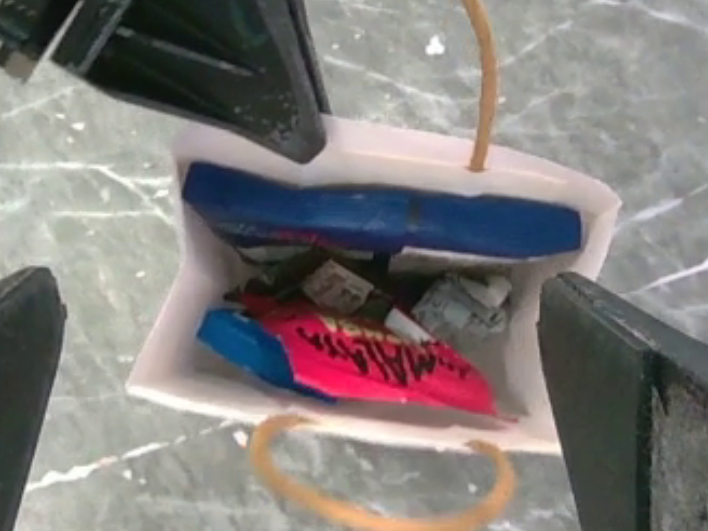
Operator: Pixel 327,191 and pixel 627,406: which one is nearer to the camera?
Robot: pixel 627,406
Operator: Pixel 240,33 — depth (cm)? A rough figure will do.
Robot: 23 cm
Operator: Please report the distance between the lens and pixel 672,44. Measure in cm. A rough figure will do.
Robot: 53 cm
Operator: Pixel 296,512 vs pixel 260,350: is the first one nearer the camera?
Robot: no
